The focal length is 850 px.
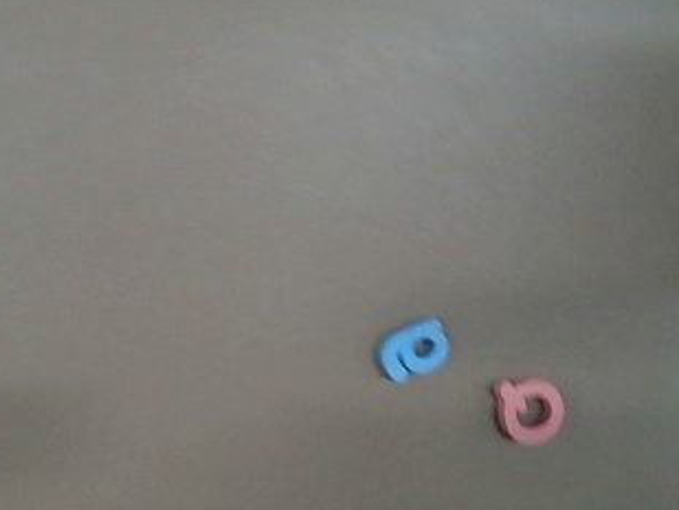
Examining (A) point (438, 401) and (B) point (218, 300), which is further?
(A) point (438, 401)

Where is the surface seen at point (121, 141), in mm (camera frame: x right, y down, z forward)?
(-99, -51, 380)

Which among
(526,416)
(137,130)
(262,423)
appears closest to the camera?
(137,130)

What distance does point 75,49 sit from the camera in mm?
372

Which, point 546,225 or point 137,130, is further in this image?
point 546,225

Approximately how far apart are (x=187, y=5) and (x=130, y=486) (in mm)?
226

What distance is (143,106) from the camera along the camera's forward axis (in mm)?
381

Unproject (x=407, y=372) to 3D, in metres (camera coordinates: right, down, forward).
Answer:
(0.032, 0.057, 0.417)

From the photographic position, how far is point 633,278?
1.471 feet

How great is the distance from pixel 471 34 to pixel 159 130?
0.514 ft

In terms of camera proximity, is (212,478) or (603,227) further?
(603,227)

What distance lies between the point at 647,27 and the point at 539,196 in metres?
0.10

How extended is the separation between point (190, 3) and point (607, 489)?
323 mm

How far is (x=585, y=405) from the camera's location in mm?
449

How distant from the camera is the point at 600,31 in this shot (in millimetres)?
431

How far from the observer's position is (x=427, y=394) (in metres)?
0.43

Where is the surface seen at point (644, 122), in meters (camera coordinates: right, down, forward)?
(0.152, -0.067, 0.441)

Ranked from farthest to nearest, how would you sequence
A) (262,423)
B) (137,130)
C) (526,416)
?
(526,416)
(262,423)
(137,130)

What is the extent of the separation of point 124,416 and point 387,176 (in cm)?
16.9

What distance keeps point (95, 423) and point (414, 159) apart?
19.6cm

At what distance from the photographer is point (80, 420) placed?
1.273 ft

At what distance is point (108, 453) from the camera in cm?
39.3

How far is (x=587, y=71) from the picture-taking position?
431 mm
